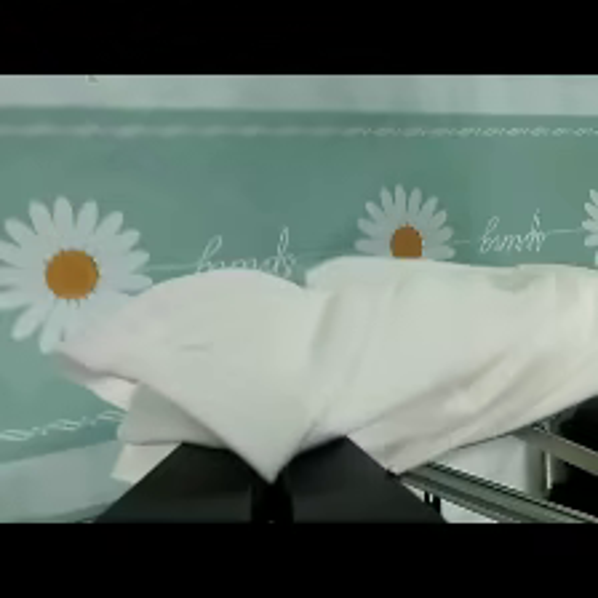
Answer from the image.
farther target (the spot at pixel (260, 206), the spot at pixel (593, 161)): The spot at pixel (593, 161).
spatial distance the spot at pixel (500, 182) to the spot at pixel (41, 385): 50.2 cm.
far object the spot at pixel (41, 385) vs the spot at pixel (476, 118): The spot at pixel (476, 118).
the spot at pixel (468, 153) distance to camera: 66.6 cm.
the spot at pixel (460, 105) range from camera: 66.6 cm.
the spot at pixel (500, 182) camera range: 68.4 cm.
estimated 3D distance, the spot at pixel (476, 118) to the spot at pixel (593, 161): 18.2 cm.
